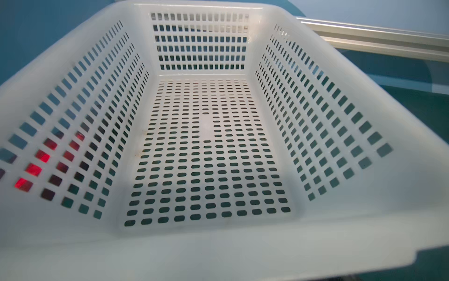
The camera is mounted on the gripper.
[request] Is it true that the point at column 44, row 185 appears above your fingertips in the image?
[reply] yes
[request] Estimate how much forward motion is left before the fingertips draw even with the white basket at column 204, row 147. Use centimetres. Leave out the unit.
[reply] 13.3
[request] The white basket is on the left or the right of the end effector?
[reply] left
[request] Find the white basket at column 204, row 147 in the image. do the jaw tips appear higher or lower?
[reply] lower
